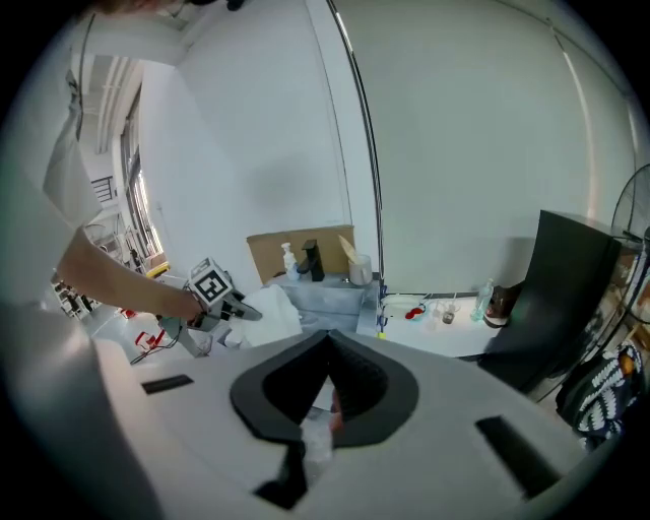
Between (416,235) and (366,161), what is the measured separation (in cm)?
48.1

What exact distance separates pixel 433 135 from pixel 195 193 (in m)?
1.481

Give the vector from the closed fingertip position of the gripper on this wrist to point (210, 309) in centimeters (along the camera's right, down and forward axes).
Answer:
(-23.4, 5.5, 16.0)

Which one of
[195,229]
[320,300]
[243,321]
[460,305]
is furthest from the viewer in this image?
[195,229]

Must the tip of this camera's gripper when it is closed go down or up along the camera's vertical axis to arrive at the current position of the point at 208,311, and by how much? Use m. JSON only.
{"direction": "down", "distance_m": 0.059}

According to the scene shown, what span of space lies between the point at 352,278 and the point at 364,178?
381 millimetres

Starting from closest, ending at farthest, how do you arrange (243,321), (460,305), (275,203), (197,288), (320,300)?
(197,288)
(243,321)
(320,300)
(275,203)
(460,305)

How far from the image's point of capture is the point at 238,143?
0.623 meters

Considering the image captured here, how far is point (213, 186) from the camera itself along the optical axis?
30.60 inches

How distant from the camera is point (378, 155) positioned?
0.650m

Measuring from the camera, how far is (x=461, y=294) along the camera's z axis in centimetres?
78.6

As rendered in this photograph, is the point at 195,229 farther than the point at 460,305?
Yes

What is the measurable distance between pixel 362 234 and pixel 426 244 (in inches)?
16.57

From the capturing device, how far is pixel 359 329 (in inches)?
15.24

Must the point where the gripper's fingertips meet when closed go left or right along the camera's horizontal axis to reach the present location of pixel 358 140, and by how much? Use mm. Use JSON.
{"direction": "right", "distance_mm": 121}

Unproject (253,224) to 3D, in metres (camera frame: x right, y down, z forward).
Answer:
(-0.405, -0.181, 0.793)

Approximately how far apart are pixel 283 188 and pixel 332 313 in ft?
1.972

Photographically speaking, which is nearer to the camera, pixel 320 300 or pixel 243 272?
pixel 320 300

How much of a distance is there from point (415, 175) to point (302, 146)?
1.784 ft

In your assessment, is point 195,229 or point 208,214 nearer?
point 208,214

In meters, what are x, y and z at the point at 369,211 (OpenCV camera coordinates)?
(0.165, -0.178, 0.570)

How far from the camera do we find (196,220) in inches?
37.58

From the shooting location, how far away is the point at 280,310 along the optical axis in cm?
38.4

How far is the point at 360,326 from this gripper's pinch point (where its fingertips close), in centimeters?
33.6

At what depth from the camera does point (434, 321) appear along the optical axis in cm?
77.7

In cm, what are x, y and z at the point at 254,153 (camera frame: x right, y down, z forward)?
(-35.2, -50.6, 62.5)

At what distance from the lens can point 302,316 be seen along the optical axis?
65.2cm
